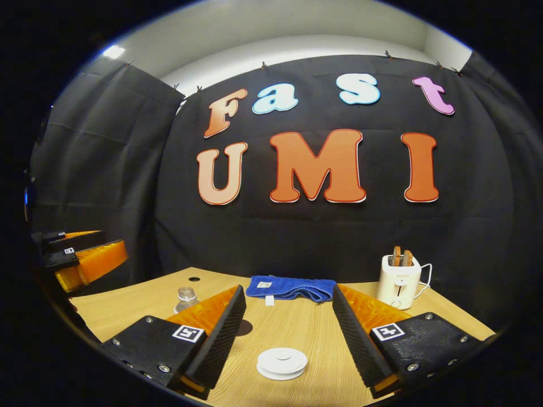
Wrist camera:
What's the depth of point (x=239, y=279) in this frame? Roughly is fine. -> Roughly 76 centimetres.
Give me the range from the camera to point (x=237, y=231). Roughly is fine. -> I'd say 80 centimetres.
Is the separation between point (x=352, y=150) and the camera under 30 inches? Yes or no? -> yes
